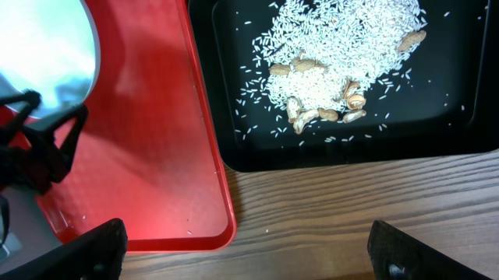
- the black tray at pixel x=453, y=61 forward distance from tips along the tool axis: 17.6 centimeters
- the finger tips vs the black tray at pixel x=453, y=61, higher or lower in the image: lower
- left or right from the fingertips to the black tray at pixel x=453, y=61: right
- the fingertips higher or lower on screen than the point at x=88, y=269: higher
